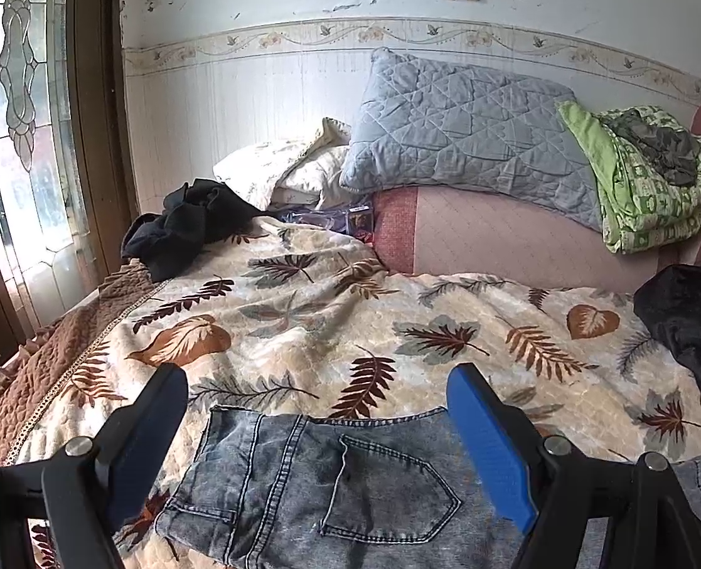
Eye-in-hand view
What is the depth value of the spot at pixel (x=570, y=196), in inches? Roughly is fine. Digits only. 28
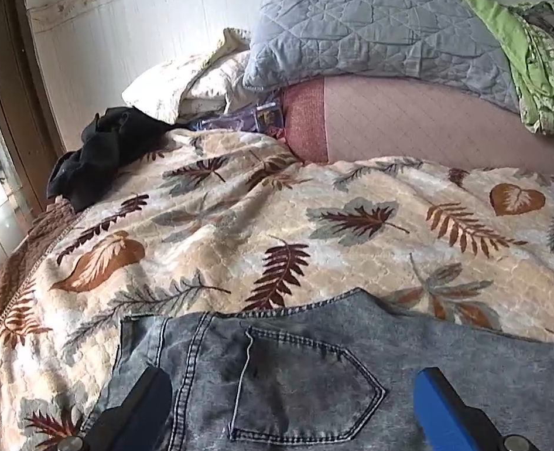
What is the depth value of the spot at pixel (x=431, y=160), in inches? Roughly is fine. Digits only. 29
